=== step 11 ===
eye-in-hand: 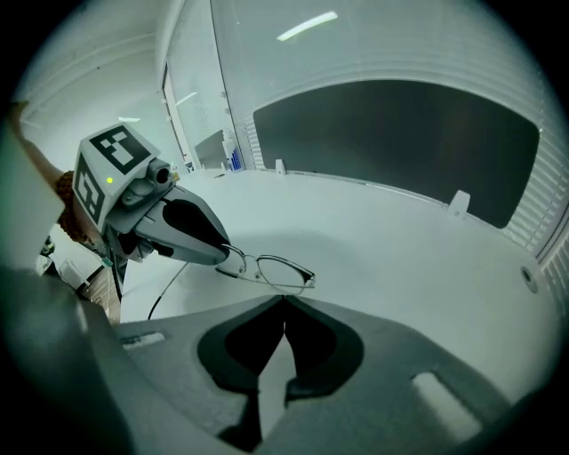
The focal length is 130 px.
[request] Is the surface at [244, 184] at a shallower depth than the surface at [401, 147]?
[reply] No.
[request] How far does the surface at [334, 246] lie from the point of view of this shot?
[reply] The camera depth at the surface at [334, 246] is 19 cm.
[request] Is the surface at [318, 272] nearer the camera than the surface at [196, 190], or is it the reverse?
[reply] Between the surface at [318, 272] and the surface at [196, 190], the lens is nearest to the surface at [318, 272].
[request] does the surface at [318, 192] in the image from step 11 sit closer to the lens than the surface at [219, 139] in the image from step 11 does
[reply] Yes.
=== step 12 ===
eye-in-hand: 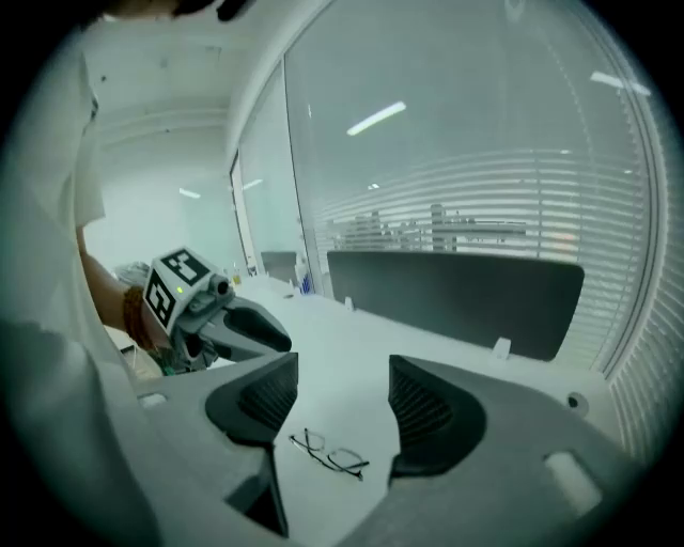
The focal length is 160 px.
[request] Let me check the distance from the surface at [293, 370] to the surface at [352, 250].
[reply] Measured in 3D, the distance from the surface at [293, 370] to the surface at [352, 250] is 54 cm.
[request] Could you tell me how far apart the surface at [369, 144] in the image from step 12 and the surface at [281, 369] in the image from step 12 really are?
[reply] The segment joining the surface at [369, 144] in the image from step 12 and the surface at [281, 369] in the image from step 12 has a length of 60 cm.
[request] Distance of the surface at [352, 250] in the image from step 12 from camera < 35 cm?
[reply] No.
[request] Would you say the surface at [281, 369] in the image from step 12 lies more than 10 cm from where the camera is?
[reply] No.
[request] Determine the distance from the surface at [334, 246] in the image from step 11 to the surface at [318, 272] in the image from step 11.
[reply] As the crow flies, the surface at [334, 246] in the image from step 11 to the surface at [318, 272] in the image from step 11 is 5 cm.
